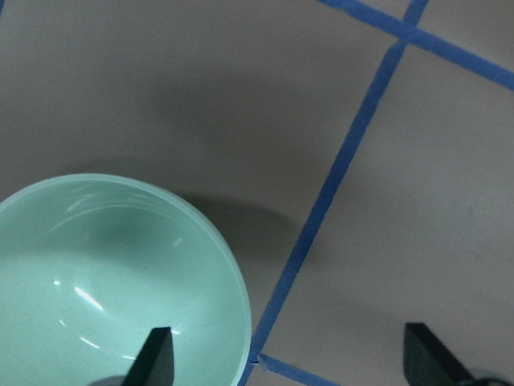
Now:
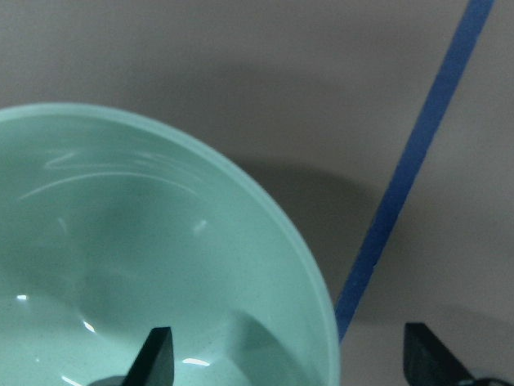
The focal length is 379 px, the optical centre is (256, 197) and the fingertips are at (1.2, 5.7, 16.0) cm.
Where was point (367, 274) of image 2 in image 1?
[292, 278]
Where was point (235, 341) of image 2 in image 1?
[197, 320]
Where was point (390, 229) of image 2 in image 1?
[307, 248]
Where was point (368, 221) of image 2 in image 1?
[293, 242]
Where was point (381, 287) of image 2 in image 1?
[301, 287]
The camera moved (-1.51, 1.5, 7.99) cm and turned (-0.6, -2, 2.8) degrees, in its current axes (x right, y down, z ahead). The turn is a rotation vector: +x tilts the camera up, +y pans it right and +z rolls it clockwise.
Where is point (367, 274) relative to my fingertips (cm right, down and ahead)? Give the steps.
Same point in image 1: (292, 278)
Lens distortion: small
Without the rotation = (292, 278) rotated by (0.6, 2, -2.8) degrees = (309, 272)
Disparity in x = 309 - 367 = -58 px
Pixels from centre = 309 - 256 = 53 px
Depth = (focal length · move right - pixels from centre · move ahead) / disparity = (379 · (-1.51) - 53 · 7.99) / (-58) = (-572.29 - 423.47) / (-58) = -995.76 / (-58) = 17.2 cm
Right of the camera = (x - centre x) · depth / focal length = (367 - 256) · 17.2 / 379 = 5.0 cm
Down from the camera = (y - centre y) · depth / focal length = (274 - 197) · 17.2 / 379 = 3.5 cm
Offset = (right, down, depth) - fingertips = (5.0, 3.5, 17.2) - (1.2, 5.7, 16.0) = (3.8, -2.2, 1.2) cm
If I closed now, would that point be between the fingertips? no
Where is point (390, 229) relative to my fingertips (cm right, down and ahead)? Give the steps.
Same point in image 1: (307, 248)
Lens distortion: small
Without the rotation = (307, 248) rotated by (0.6, 2, -2.8) degrees = (323, 241)
Disparity in x = 323 - 390 = -67 px
Pixels from centre = 323 - 256 = 67 px
Depth = (focal length · move right - pixels from centre · move ahead) / disparity = (379 · (-1.51) - 67 · 7.99) / (-67) = (-572.29 - 535.33) / (-67) = -1107.62 / (-67) = 16.5 cm
Right of the camera = (x - centre x) · depth / focal length = (390 - 256) · 16.5 / 379 = 5.8 cm
Down from the camera = (y - centre y) · depth / focal length = (229 - 197) · 16.5 / 379 = 1.4 cm
Offset = (right, down, depth) - fingertips = (5.8, 1.4, 16.5) - (1.2, 5.7, 16.0) = (4.6, -4.3, 0.5) cm
If I closed now, would that point be between the fingertips? no
